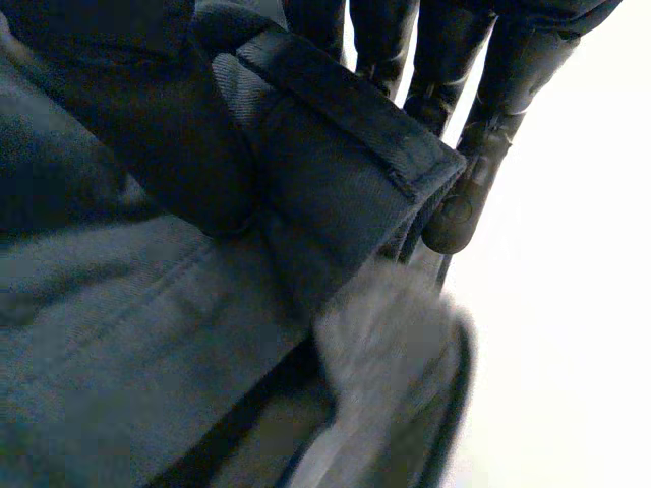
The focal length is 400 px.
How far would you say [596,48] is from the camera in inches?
20.04
